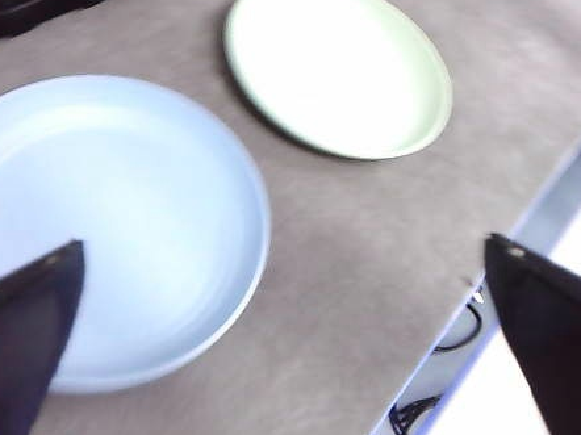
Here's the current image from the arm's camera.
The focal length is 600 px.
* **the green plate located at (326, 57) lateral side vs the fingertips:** right
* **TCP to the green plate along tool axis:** 40.7 centimeters
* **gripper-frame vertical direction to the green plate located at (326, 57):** down
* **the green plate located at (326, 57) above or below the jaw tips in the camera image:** above
